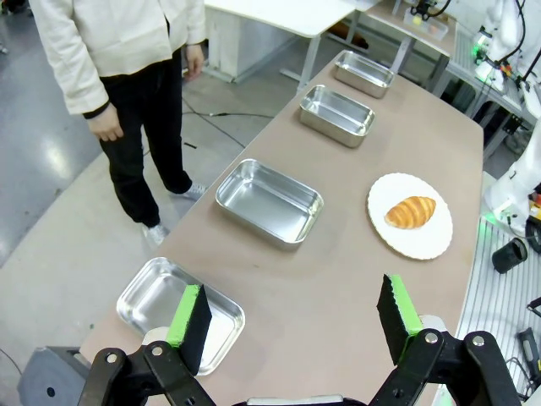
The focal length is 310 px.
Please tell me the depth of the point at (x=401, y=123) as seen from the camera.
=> About 82.4 centimeters from the camera.
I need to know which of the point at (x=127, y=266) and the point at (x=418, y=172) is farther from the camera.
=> The point at (x=127, y=266) is further.
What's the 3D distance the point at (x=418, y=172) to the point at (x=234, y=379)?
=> Just about 64.0 centimeters.
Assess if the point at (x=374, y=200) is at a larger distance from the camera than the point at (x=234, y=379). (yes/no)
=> yes
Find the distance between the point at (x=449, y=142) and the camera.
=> Its depth is about 82.2 centimeters.
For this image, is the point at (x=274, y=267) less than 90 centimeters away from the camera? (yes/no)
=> yes
